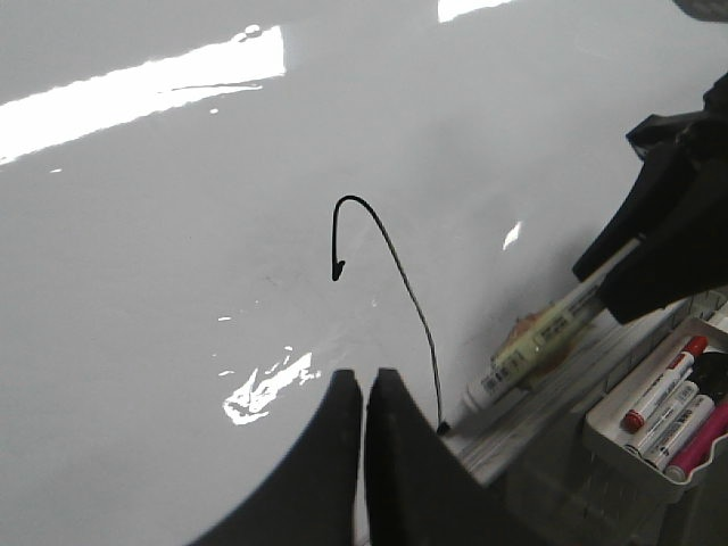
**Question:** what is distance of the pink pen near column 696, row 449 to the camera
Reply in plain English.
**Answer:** 44.6 cm or so.

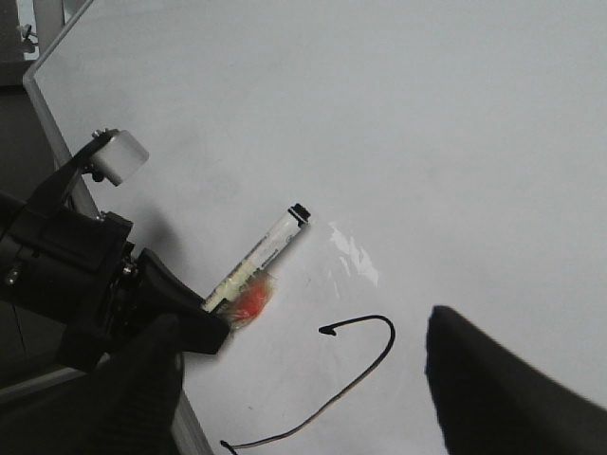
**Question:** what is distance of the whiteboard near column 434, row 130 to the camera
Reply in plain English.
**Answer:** 30.1 cm or so.

